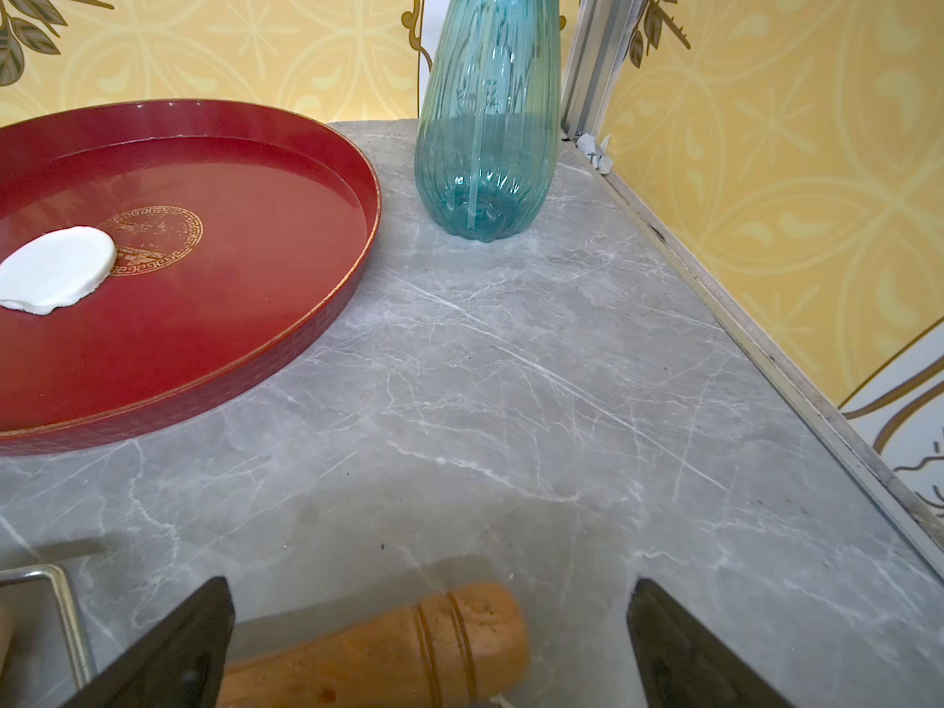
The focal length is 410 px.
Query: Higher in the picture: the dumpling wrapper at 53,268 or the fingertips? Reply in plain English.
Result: The dumpling wrapper at 53,268 is higher in the picture.
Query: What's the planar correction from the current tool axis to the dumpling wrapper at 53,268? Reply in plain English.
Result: Centering the claw on the dumpling wrapper at 53,268 means moving it 8 inches left and 1 inch up.
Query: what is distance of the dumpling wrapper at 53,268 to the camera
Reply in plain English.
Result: The dumpling wrapper at 53,268 has a depth from the camera of 9 inches.
